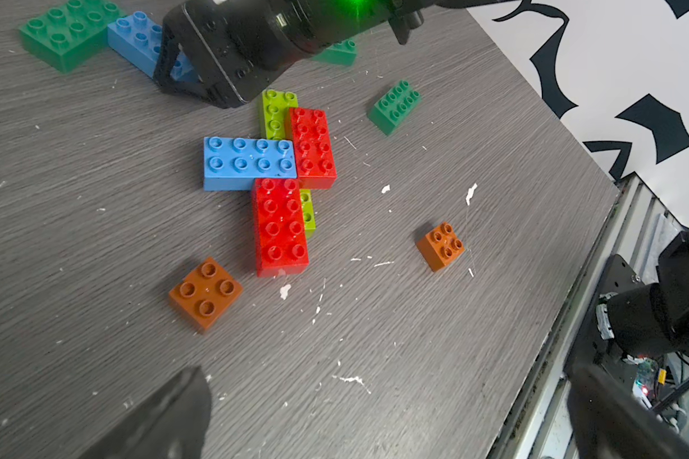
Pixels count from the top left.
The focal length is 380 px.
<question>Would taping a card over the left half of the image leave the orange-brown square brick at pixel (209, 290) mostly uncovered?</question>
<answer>no</answer>
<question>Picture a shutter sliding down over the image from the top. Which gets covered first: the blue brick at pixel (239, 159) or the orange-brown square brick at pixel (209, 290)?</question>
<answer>the blue brick</answer>
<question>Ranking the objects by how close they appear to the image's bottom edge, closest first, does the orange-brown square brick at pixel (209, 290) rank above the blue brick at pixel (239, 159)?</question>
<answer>yes</answer>
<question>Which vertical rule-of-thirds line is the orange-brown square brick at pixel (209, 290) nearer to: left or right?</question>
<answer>left</answer>
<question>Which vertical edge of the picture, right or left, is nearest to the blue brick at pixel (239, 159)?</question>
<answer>left</answer>
